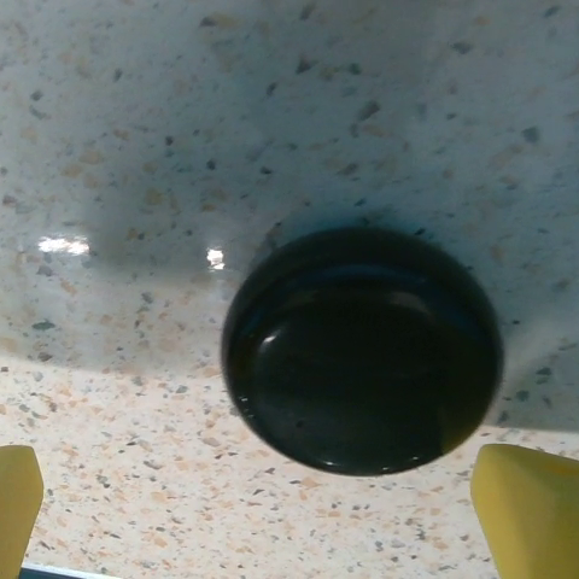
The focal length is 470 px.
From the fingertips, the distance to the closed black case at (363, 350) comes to 3.4 centimeters.
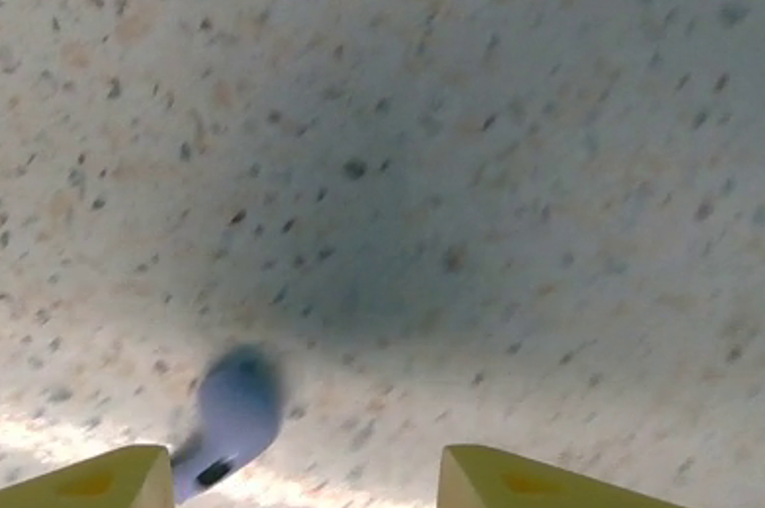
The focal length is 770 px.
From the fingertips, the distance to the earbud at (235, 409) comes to 4.8 centimeters.
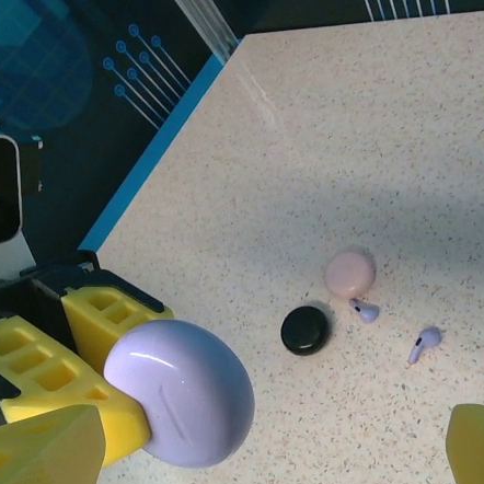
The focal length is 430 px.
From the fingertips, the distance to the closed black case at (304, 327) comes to 31.7 centimeters.
